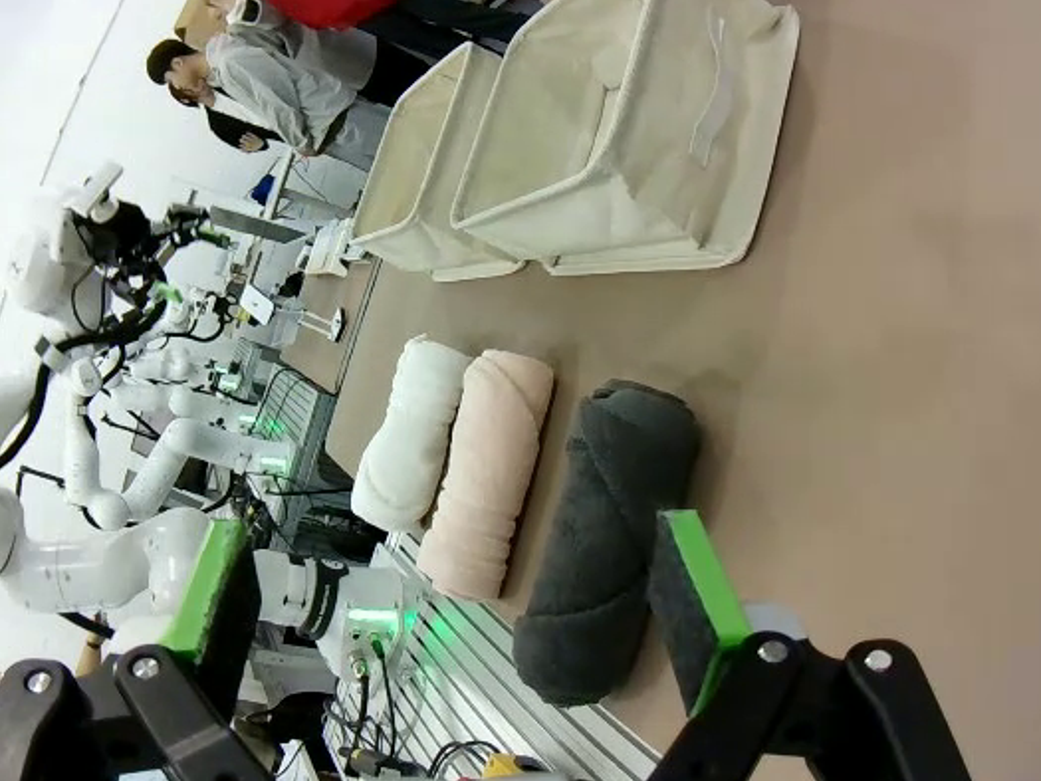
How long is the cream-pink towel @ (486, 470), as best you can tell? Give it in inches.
8.3
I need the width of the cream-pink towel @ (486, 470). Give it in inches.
2.7
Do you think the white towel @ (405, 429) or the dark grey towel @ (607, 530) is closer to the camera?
dark grey towel
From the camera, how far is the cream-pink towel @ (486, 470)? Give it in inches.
23.4
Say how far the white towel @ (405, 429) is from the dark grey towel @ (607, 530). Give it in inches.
14.7
